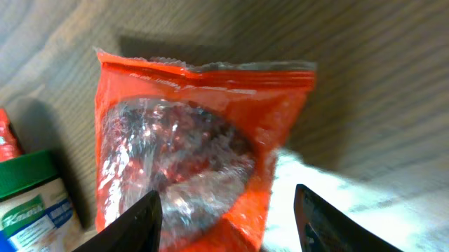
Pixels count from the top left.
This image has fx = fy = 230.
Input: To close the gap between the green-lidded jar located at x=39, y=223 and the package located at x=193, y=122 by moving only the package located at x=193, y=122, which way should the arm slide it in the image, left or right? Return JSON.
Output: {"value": "left"}
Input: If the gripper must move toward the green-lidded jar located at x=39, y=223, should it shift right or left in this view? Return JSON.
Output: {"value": "left"}
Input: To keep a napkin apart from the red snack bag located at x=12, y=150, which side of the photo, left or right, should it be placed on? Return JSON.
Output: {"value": "right"}
